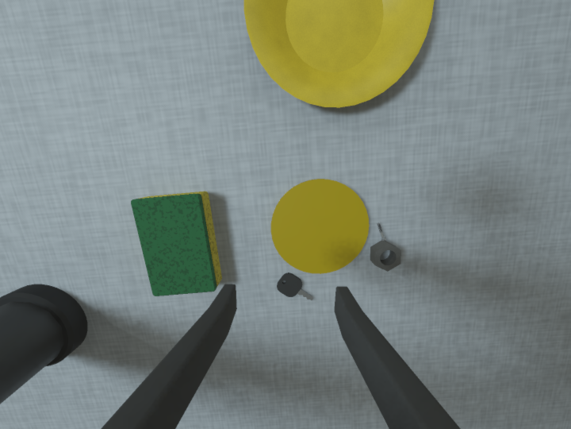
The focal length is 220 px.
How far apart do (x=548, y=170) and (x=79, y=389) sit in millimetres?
572

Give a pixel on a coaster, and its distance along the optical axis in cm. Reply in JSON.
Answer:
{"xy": [319, 226], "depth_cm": 22.1}

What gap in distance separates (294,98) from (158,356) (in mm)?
320

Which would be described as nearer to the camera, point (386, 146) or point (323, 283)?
point (386, 146)

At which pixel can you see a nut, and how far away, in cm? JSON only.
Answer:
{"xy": [389, 260], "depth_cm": 22.7}

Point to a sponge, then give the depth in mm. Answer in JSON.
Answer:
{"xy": [178, 242], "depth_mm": 203}

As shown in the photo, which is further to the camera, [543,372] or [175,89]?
[543,372]

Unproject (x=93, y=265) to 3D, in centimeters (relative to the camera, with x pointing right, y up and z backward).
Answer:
(-20.5, -5.5, -23.4)

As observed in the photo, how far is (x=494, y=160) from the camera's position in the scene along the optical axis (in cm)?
21.2

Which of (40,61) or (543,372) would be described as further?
(543,372)

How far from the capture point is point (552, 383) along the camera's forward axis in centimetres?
26.8

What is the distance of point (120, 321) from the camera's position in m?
0.248

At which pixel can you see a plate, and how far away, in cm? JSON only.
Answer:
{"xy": [336, 45], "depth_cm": 18.8}

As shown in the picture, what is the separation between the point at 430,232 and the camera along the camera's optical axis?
22.7 cm

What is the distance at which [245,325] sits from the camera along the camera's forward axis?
250 mm

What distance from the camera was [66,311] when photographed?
0.230m

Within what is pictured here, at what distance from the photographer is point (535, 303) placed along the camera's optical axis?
0.245m

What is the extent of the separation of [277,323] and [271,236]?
104 millimetres

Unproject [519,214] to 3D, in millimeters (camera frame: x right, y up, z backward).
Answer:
(239, 0, -224)

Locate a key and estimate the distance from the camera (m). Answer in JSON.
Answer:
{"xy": [292, 286], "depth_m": 0.236}

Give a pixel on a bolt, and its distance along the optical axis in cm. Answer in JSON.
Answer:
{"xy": [381, 232], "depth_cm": 22.3}

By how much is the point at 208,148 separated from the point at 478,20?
0.855 feet

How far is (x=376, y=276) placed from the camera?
23.7 cm
